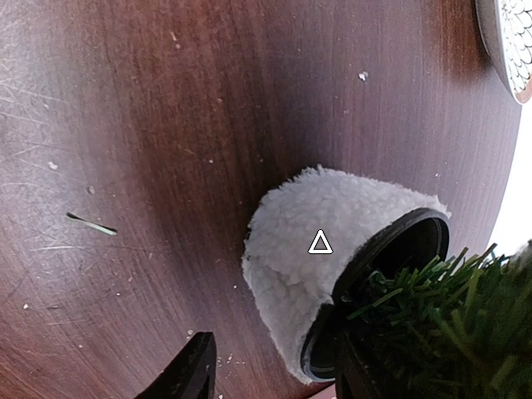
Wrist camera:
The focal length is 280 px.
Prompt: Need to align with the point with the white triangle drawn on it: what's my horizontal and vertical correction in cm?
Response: The sideways and vertical offset from the gripper's axis to the point with the white triangle drawn on it is 1.6 centimeters to the right and 3.2 centimeters up.

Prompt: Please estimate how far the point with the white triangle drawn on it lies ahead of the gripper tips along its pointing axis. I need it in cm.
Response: Moving straight along its axis, the tool tip reaches the level of the point with the white triangle drawn on it after 2.3 centimeters.

